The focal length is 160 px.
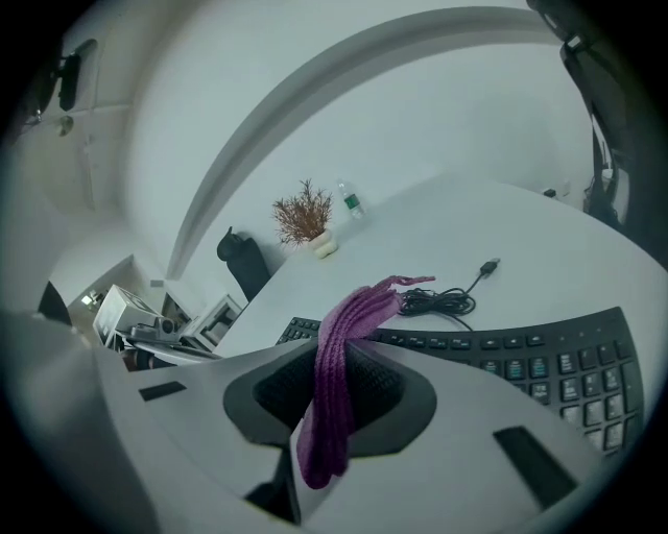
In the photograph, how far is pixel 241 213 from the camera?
97.2 cm

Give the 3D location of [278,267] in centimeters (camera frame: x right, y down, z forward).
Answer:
(-42.0, 2.3, 113.0)

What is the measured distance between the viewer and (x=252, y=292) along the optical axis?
1107mm

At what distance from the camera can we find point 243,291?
1.14 meters

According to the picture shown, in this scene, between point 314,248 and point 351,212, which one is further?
point 351,212

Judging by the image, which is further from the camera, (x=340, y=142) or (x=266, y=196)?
(x=266, y=196)

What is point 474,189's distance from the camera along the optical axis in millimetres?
322

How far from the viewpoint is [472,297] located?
141mm

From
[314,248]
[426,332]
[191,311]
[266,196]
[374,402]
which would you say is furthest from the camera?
[191,311]

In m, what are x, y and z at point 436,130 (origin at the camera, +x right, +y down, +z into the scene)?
(0.460, -0.604, 0.511)

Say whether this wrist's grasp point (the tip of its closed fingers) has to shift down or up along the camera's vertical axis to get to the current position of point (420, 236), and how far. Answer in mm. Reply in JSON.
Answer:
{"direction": "up", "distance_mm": 113}

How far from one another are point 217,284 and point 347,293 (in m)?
1.78

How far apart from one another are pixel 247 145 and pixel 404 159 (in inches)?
34.02

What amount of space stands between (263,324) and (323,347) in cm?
36.7

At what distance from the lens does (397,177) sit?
0.67 m

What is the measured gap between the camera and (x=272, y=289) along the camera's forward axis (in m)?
0.60

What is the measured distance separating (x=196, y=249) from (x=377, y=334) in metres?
1.87

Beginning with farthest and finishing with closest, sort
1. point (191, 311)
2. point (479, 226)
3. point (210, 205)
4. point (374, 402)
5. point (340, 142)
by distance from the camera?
point (191, 311)
point (210, 205)
point (340, 142)
point (479, 226)
point (374, 402)

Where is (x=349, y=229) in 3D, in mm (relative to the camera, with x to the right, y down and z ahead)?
(62, -150, 677)

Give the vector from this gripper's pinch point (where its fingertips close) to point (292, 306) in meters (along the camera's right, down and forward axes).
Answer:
(-0.099, 0.052, 0.277)

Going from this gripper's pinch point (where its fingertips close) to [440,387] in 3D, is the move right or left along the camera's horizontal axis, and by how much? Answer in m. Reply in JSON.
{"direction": "right", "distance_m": 0.047}

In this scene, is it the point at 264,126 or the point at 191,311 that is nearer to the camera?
the point at 264,126

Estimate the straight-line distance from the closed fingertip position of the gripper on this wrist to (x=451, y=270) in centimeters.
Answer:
19.3

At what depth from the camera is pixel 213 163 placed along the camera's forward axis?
675 millimetres

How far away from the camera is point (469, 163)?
0.54 meters

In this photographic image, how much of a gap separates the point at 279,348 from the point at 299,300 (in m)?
0.32

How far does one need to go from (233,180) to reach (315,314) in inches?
42.03
